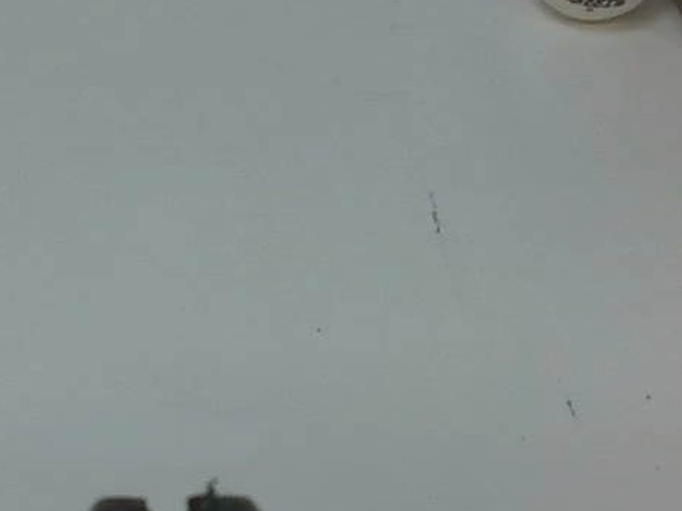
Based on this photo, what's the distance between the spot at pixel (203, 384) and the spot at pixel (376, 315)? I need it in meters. 0.049
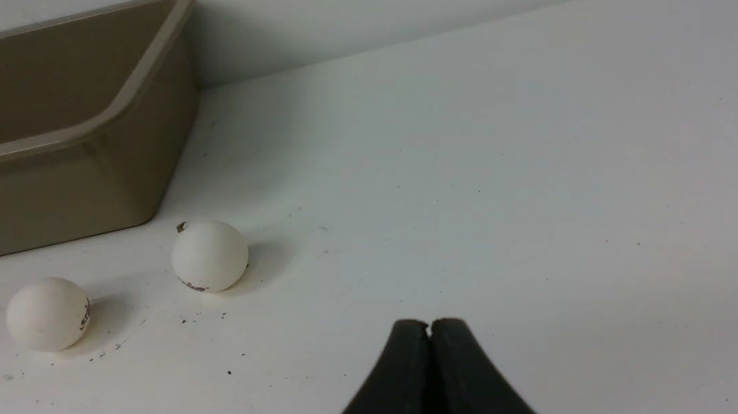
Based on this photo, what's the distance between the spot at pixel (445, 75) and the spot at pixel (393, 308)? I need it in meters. 0.245
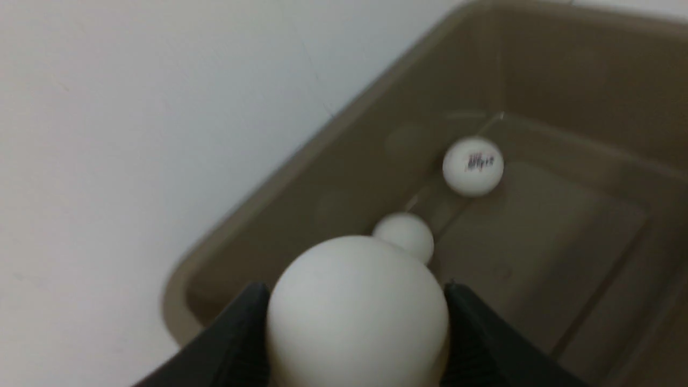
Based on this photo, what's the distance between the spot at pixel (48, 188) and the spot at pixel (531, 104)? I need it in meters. 0.310
